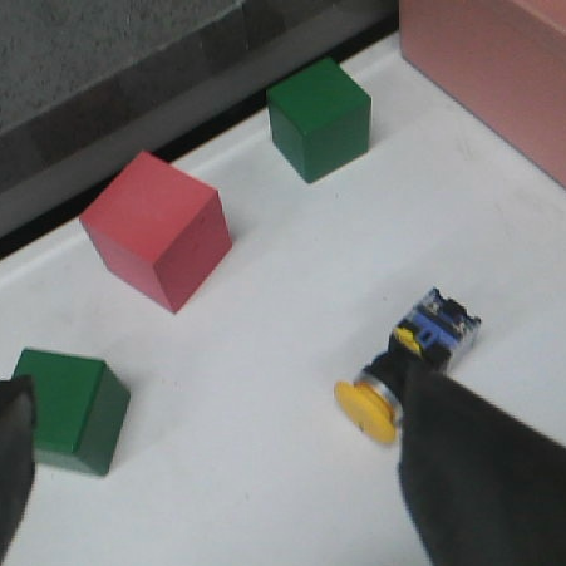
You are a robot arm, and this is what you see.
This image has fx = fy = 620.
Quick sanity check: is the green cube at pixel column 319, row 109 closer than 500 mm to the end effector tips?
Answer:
Yes.
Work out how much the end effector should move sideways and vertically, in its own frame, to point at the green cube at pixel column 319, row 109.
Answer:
69 mm right / 35 mm up.
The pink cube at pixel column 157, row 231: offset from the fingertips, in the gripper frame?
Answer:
27 mm left / 24 mm down / 227 mm forward.
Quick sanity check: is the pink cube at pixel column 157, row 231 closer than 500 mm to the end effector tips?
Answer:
Yes.
